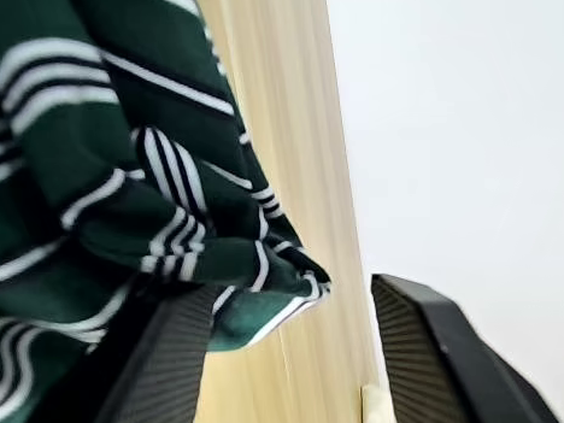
From the camera, how far is the spot at (105, 311)?
(A) 39 millimeters
(B) 74 millimeters
(C) 20 millimeters
(D) 142 millimeters
B
Measured from the camera, is the spot at (380, 59) farther than the spot at (25, 357)?
(A) Yes
(B) No
A
How far off is the spot at (362, 104) from whoever took this picture?
(A) 562 millimeters
(B) 390 millimeters
(C) 1169 millimeters
(D) 810 millimeters
A
how far the spot at (222, 336) from the spot at (380, 59)
(A) 521 millimeters
(B) 268 millimeters
A
Who's closer to the camera, the spot at (37, 311) or the spot at (222, 336)?
(A) the spot at (37, 311)
(B) the spot at (222, 336)
A
